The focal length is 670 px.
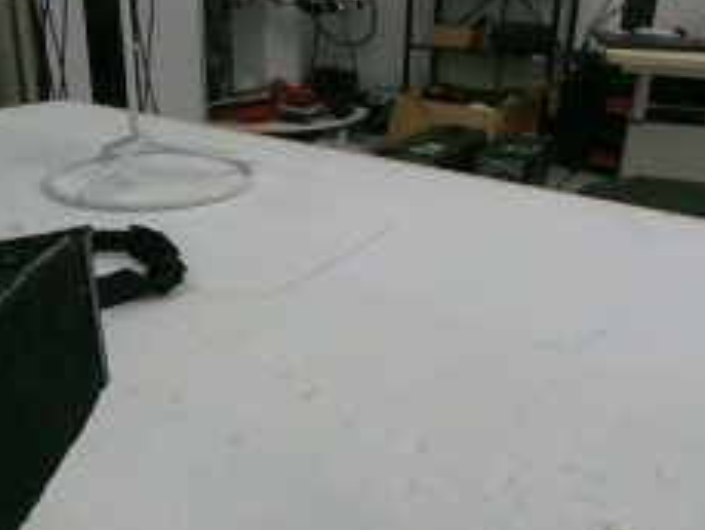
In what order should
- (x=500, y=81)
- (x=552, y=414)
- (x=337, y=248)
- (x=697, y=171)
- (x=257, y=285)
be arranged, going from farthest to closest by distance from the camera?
(x=500, y=81) > (x=697, y=171) > (x=337, y=248) > (x=257, y=285) > (x=552, y=414)

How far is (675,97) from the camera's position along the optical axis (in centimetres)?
239.7

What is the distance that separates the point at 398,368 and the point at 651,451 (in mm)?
86

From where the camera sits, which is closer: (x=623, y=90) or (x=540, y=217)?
(x=540, y=217)

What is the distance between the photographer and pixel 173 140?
1.820 ft

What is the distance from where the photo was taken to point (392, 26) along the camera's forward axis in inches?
133.06

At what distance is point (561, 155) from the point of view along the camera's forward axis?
2805 millimetres

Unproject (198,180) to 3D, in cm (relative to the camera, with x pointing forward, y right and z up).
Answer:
(44.8, -10.4, 5.7)

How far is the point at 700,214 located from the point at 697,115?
1518mm

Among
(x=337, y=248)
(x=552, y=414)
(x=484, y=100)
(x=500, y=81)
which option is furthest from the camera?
(x=500, y=81)

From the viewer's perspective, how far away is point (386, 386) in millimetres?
236

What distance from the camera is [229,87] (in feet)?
10.561

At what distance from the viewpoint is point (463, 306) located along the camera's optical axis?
0.294 m

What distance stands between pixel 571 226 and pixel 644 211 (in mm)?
61

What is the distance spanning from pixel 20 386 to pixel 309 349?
0.605 feet

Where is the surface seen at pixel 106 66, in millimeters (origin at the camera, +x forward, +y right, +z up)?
(1402, -526, 424)

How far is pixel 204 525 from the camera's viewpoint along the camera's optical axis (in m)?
0.177

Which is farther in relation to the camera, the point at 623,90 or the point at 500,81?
the point at 500,81

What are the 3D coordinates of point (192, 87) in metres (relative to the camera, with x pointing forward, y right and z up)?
(2.197, -0.533, 0.590)

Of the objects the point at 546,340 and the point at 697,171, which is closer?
the point at 546,340

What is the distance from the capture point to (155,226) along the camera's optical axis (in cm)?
37.1

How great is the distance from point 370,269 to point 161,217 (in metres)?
0.137

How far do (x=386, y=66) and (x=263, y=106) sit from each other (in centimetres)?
75.5
